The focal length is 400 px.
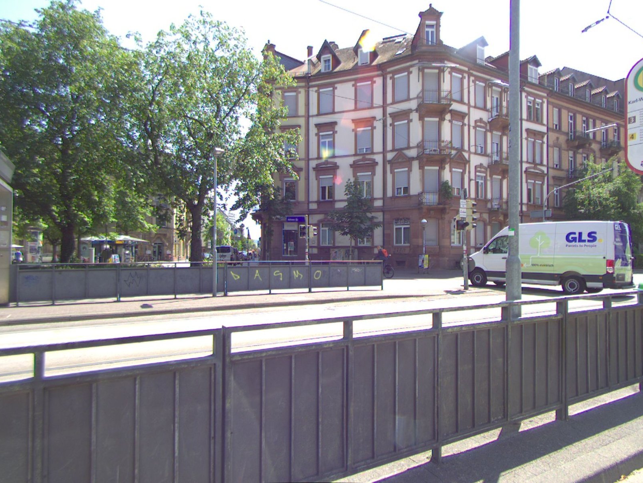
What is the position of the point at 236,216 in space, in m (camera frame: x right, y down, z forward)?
(-6.58, -1.83, 30.41)

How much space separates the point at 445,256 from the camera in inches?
1198

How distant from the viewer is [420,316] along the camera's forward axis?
8.72 m

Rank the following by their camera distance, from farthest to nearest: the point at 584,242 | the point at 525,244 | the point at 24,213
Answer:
1. the point at 24,213
2. the point at 525,244
3. the point at 584,242

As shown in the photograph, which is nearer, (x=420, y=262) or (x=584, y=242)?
(x=584, y=242)

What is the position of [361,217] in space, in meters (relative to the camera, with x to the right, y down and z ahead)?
(2.83, -1.64, 28.28)

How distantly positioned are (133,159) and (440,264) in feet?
72.4

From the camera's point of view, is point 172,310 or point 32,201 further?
point 32,201

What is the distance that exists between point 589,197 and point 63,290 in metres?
36.9

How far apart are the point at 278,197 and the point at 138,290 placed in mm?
20766

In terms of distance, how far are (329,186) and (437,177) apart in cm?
1177

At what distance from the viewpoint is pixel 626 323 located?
388cm

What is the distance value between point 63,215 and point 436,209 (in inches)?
958

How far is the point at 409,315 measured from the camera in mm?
8935

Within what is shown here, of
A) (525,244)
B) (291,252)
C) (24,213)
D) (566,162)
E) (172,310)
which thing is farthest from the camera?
(566,162)

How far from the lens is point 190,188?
23.0 metres

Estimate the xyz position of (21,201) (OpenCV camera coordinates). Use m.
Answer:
(-13.56, -1.72, 17.73)

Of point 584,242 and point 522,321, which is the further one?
point 584,242

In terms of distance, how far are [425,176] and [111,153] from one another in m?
21.4

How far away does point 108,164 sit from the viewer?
63.4 feet

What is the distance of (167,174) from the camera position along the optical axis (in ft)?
60.8

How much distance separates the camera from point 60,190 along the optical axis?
65.4 ft

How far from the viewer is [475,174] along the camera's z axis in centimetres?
3300
